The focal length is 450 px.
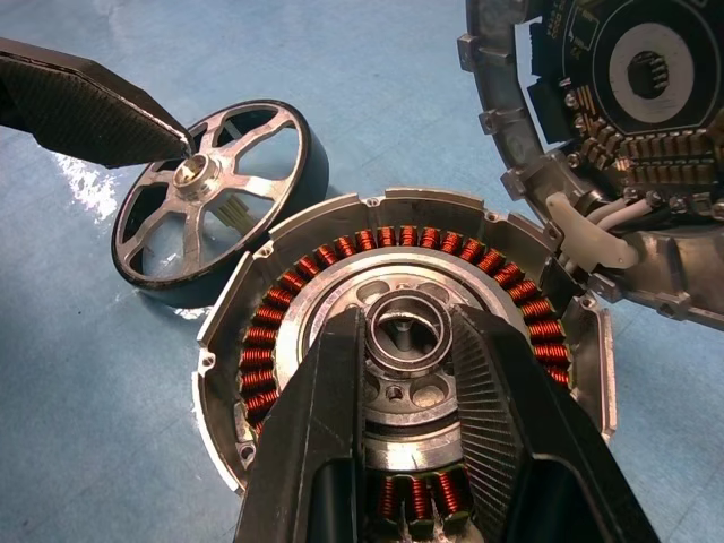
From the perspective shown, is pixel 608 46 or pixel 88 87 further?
pixel 88 87

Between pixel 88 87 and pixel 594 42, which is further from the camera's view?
pixel 88 87

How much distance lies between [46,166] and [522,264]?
0.236 m

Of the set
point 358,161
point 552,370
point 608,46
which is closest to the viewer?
point 608,46

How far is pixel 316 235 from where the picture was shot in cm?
13.1

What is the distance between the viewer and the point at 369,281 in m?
0.120

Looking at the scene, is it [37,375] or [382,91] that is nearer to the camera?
[37,375]

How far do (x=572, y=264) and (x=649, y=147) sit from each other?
0.117ft

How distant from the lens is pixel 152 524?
0.385 ft

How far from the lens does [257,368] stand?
0.112m

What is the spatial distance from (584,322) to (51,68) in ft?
0.475

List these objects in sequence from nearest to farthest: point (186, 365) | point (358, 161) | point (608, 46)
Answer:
1. point (608, 46)
2. point (186, 365)
3. point (358, 161)

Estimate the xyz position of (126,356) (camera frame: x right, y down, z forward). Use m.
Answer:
(-0.078, 0.029, 0.151)

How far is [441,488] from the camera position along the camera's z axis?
0.278ft

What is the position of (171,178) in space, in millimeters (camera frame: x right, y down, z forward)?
(-72, -36, 172)

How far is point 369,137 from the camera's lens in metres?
0.209

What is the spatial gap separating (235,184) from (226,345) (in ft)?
0.218

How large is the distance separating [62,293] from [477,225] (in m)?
0.157

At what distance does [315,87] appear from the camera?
0.243 m

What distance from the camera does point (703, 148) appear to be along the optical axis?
72mm

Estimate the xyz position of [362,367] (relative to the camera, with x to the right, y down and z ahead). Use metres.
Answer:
(0.001, 0.017, 0.078)

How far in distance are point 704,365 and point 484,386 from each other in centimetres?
9.3

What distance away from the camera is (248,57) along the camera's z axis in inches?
10.85
